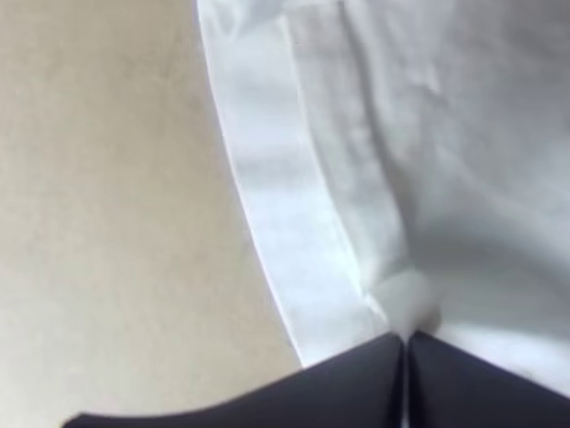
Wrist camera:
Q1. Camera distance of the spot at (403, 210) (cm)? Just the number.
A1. 13.5

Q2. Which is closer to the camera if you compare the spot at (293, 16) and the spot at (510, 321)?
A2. spot at (293, 16)

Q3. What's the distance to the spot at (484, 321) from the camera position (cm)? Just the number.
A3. 14.4

